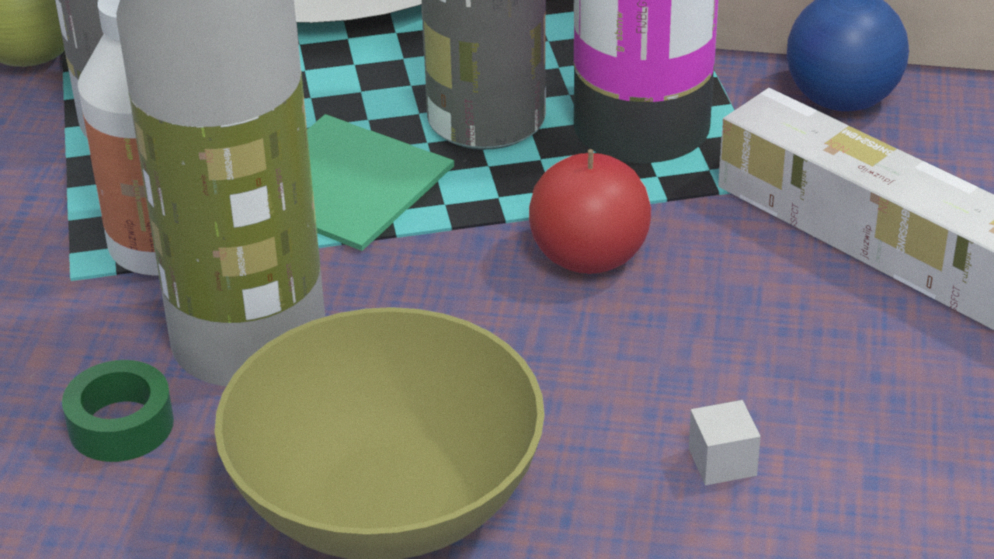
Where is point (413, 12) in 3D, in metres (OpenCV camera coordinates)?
(-0.050, -0.161, 1.185)

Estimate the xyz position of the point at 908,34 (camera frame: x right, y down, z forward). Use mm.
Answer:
(234, -140, 1119)

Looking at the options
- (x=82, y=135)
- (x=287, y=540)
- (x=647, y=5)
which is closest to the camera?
(x=287, y=540)

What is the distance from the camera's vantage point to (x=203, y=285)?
2.930 ft

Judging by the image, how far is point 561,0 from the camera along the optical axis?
119.2 centimetres

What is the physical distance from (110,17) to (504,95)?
227mm

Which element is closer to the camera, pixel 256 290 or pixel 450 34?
pixel 256 290

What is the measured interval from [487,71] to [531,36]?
0.030m

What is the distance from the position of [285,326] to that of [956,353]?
0.320 m

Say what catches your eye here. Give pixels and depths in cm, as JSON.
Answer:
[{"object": "ball", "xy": [847, 53], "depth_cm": 105.2}, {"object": "tile", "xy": [365, 179], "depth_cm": 104.7}]

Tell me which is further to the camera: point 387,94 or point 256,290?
point 387,94

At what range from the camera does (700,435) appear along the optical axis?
86.8cm

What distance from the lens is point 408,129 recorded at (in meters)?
1.089

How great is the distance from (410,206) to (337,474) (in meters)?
0.202

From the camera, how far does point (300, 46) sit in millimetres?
1158

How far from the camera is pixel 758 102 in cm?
102.3

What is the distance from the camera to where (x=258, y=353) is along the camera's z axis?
872 mm

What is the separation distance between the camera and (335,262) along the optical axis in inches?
39.48
